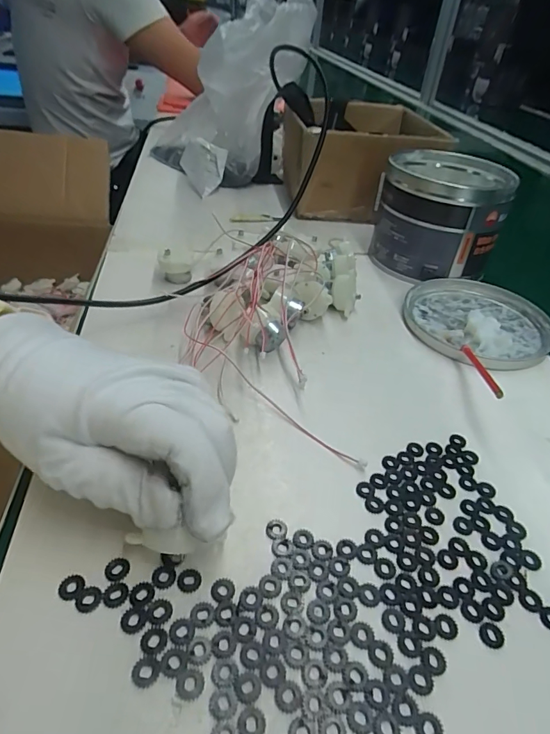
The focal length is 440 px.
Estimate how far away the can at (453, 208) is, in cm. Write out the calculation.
Edge pixels: (375, 213), (508, 213)
Actual size ≈ 14.3 cm
Apparent size = 508 - 375 = 133 px
Depth = focal length × actual size / apparent size = 440 × 14.3 / 133 = 47.3 cm
